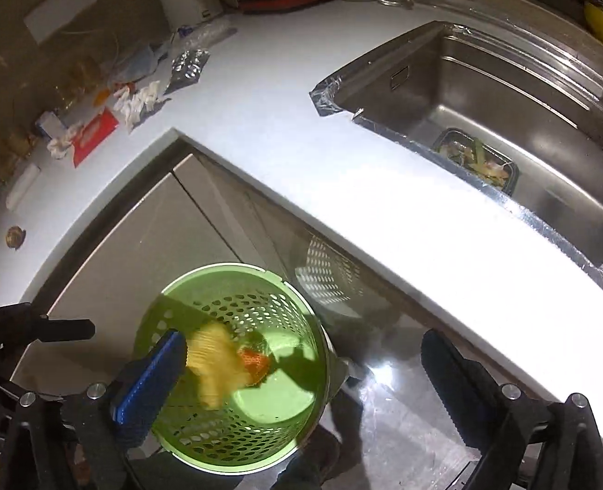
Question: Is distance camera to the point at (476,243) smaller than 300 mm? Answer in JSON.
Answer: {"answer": true}

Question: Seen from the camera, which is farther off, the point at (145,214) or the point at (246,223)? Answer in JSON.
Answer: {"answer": "point at (246,223)"}

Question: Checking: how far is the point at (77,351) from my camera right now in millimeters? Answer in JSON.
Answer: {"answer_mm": 319}

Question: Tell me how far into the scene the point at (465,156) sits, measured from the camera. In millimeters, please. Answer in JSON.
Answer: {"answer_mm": 451}

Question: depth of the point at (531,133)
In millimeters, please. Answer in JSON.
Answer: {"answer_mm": 374}

